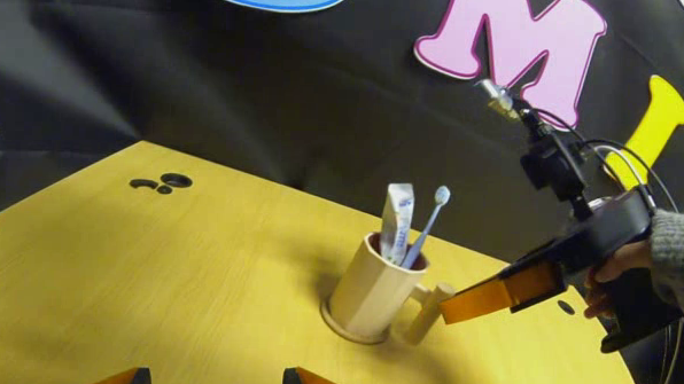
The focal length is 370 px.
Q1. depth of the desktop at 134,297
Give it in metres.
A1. About 0.284 metres from the camera.

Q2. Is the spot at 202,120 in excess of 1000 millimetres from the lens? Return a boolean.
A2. false

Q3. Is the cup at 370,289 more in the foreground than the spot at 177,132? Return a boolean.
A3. true

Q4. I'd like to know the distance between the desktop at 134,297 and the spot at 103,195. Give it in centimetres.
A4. Close to 22.0 centimetres.

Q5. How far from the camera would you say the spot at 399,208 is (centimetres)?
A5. That's 36.8 centimetres.

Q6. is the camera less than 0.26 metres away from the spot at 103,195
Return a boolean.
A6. false

